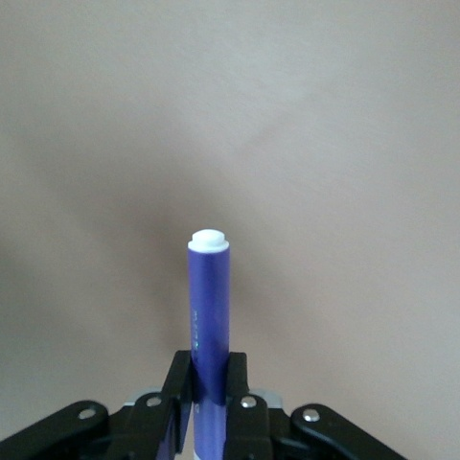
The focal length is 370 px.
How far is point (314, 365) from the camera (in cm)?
31.3
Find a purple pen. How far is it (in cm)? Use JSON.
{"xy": [207, 248], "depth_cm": 13.6}
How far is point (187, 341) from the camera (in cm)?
30.6
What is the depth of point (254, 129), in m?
0.267
